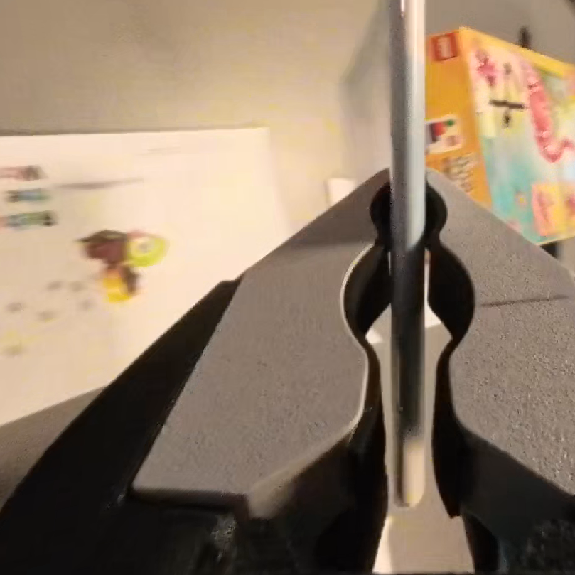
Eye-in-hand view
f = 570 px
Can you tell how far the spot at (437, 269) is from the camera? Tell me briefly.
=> Along the camera's viewing axis, the spot at (437, 269) is 4.0 inches out.
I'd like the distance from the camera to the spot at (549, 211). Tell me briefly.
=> Seen from the camera, the spot at (549, 211) lies at a depth of 19.6 inches.
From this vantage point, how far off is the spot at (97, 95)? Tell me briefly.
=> The spot at (97, 95) sits 12.6 inches from the camera.
